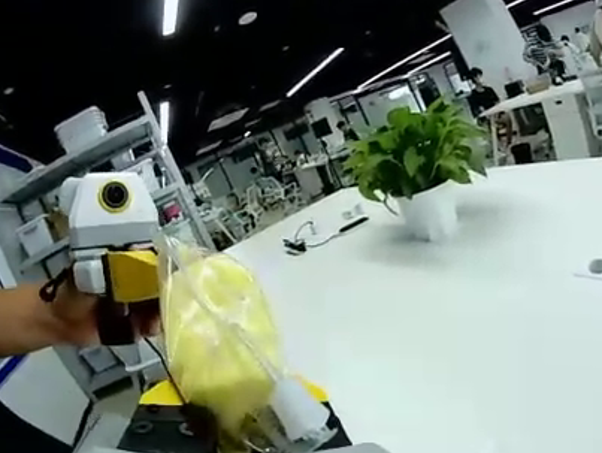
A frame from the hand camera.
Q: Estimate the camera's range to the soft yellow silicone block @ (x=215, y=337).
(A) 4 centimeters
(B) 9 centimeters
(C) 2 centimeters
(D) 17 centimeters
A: (B) 9 centimeters
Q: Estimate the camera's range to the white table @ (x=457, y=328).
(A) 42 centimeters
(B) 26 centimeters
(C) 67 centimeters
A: (A) 42 centimeters
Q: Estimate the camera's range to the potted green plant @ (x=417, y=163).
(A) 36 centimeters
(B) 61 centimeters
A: (B) 61 centimeters
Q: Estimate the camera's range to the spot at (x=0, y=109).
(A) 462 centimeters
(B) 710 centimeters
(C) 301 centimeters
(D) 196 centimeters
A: (D) 196 centimeters
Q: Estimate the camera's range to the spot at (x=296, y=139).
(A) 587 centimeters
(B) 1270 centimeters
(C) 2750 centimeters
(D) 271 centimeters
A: (A) 587 centimeters
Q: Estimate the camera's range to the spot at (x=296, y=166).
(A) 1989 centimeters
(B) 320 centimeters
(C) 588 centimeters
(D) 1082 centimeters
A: (C) 588 centimeters
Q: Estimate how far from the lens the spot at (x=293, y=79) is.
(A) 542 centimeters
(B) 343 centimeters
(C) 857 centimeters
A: (A) 542 centimeters
